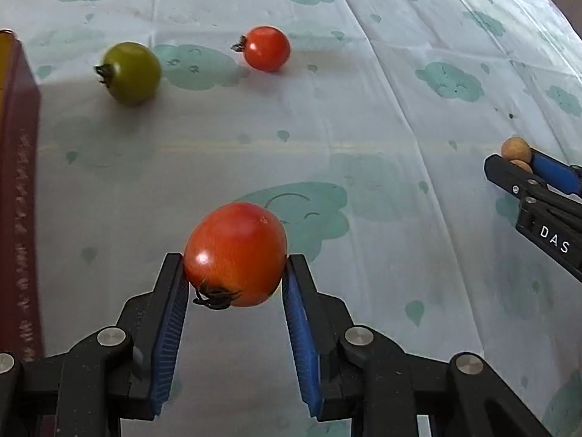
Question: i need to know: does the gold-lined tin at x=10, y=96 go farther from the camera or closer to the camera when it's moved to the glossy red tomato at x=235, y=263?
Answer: closer

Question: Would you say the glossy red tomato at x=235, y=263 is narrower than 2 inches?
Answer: yep

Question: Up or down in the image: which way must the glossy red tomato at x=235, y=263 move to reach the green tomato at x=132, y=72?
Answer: up

